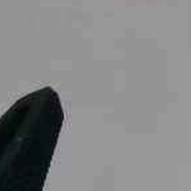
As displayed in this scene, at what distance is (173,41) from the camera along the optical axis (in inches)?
15.46

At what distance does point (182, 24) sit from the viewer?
41.3 centimetres

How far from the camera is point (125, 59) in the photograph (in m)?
0.379

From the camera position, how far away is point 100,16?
1.424 feet

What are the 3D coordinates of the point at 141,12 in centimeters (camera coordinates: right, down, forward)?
(4.7, -8.2, 43.5)

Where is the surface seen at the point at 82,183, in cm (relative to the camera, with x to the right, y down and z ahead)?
(-0.7, 5.6, 28.1)

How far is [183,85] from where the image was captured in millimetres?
344

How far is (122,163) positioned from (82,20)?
0.186 m

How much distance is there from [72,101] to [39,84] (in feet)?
0.115

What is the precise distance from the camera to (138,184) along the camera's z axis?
0.902 ft

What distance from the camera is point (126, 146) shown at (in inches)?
11.86

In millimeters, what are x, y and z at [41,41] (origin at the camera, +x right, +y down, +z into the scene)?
(-45, -47, 409)

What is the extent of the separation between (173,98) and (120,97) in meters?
0.041

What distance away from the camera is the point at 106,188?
0.903 ft

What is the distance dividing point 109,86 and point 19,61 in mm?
85

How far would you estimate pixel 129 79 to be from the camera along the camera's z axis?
1.173ft
